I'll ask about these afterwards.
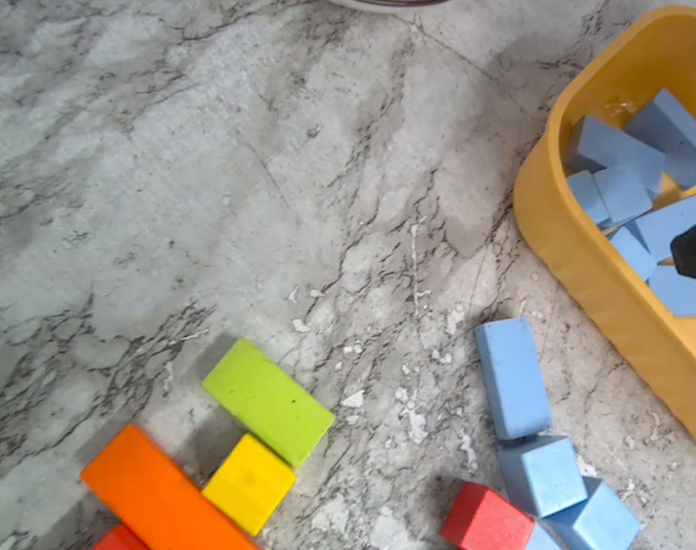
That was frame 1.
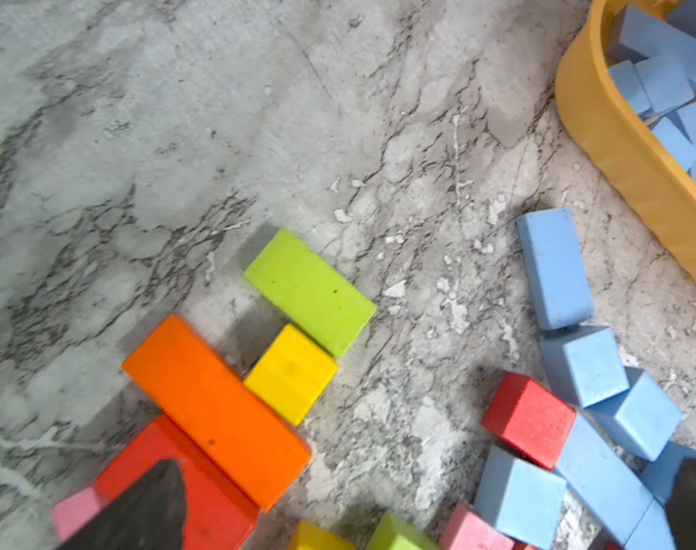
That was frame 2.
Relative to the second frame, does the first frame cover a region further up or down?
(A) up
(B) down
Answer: (A) up
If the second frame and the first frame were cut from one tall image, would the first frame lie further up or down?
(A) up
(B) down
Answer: (A) up
